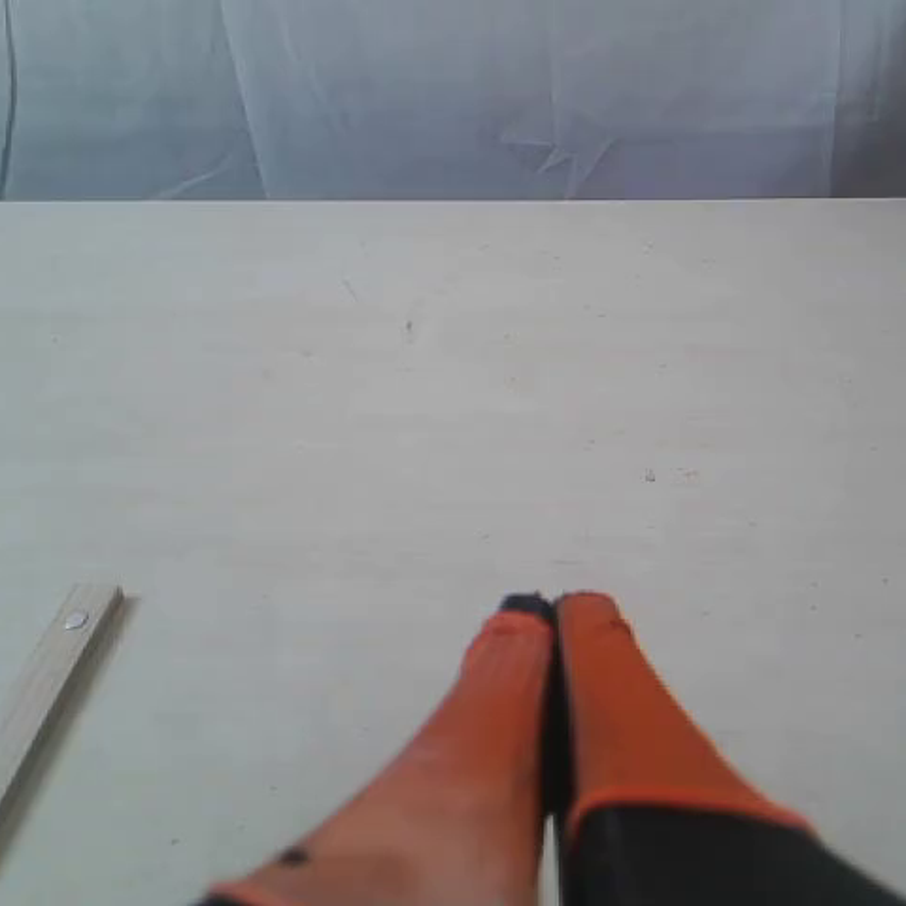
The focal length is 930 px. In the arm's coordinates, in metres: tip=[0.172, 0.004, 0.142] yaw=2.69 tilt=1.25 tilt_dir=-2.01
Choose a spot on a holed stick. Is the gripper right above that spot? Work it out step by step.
Holed stick: at (34, 721)
Going straight down, the gripper lands: below the image
Offset right in the image ≈ -0.179 m
Offset up in the image ≈ 0.106 m
Image right, in the arm's axes = (cos(yaw), sin(yaw)) = (cos(2.69), sin(2.69)) = (-0.900, 0.436)
Image up, in the arm's axes = (-sin(yaw), cos(yaw)) = (-0.436, -0.900)
Move = offset right · image right + offset up · image up = -0.179 · (-0.900, 0.436) + 0.106 · (-0.436, -0.900) = (0.115, -0.173) m
New position = tip + move = (0.172, 0.004) + (0.115, -0.173) = (0.287, -0.169) m
Length of the move = √(0.115² + (-0.173)²) = 0.208 m
Lined up (within 0.02 m)? 0.208 ≥ 0.02, so no
